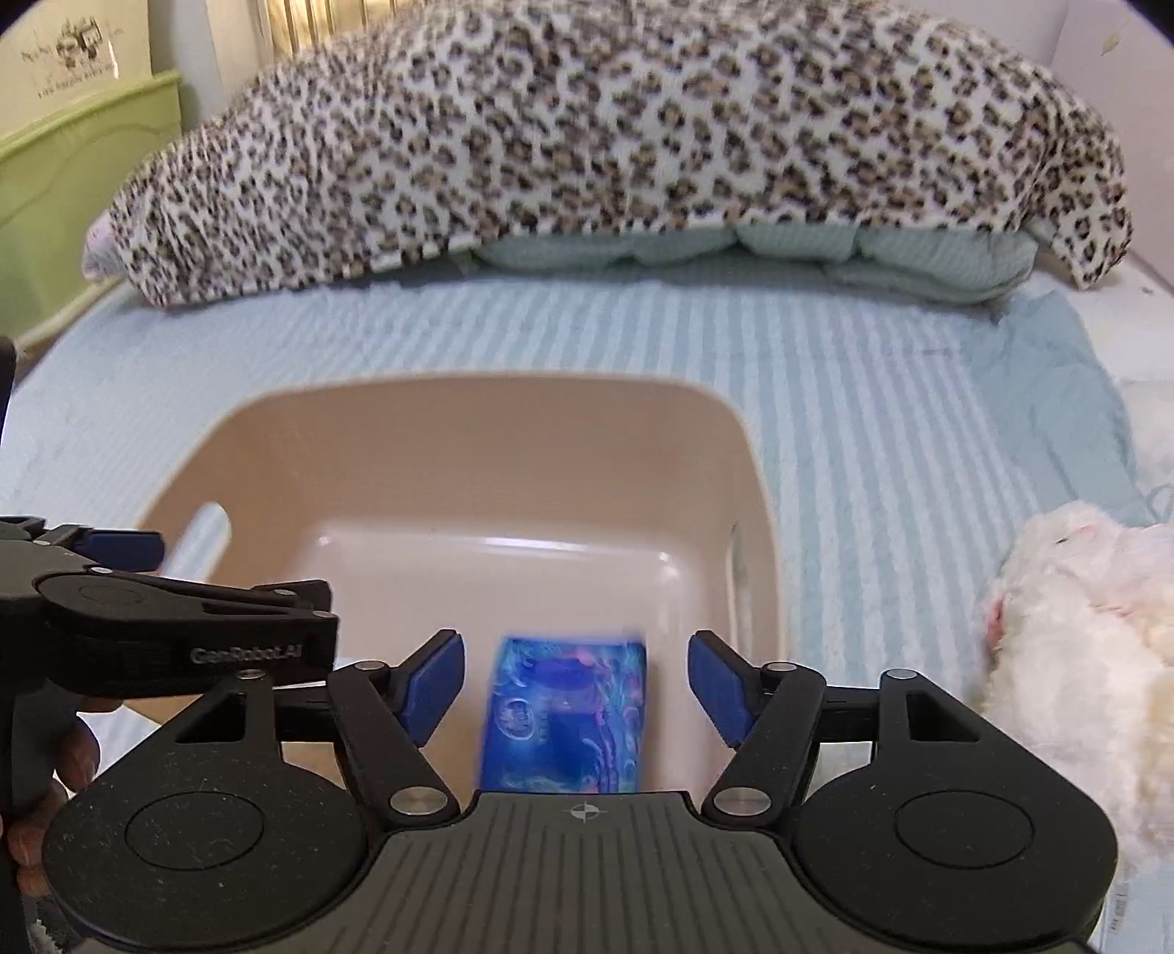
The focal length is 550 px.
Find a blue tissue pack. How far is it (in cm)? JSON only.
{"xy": [566, 716], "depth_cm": 22.4}
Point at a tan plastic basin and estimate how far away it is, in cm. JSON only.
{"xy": [470, 419], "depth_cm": 28.8}
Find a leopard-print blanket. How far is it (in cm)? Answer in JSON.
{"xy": [588, 140], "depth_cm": 43.9}
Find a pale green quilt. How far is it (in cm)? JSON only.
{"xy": [808, 250], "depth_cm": 54.3}
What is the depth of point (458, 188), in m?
0.49
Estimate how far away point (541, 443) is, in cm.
29.2
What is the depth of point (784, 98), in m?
0.38
